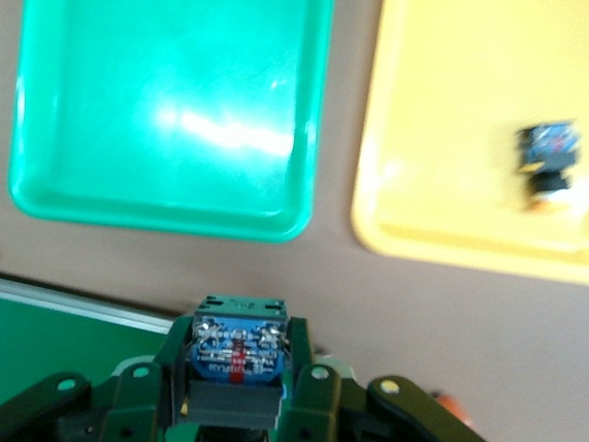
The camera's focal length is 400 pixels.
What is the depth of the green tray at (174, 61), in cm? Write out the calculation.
Actual size ≈ 25.0 cm
Edge pixels: (19, 70), (322, 96)
Apparent size = √((322 − 19)² + (96 − 70)²) = 304 px
Distance from the camera = focal length × actual size ÷ apparent size = 400 × 25.0 ÷ 304 = 32.9 cm
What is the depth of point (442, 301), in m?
0.366
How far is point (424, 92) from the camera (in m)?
0.359
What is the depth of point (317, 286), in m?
0.362
